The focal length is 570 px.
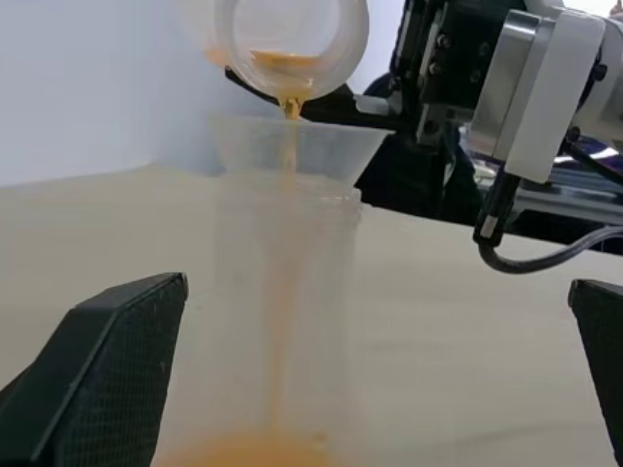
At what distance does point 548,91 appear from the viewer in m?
0.19

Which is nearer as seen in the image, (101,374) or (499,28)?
(101,374)

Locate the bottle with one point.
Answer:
(281, 345)

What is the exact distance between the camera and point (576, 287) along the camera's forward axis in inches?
3.89

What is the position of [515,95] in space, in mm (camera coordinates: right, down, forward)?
(69, -47, 191)

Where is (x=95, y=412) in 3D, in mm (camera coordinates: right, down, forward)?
(-25, 21, 66)

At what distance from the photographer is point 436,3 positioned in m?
0.21

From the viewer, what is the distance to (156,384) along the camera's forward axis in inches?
3.33

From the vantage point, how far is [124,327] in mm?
74

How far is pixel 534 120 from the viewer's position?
0.624 ft

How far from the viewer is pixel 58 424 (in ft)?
0.20

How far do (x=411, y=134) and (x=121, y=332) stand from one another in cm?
18.1

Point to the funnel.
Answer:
(303, 149)

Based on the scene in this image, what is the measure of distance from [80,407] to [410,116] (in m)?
0.19

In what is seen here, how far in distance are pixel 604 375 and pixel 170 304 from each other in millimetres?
70

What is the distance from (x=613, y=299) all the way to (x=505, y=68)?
5.02 inches

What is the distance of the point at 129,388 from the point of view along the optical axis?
0.07 m

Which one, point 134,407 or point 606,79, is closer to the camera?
point 134,407
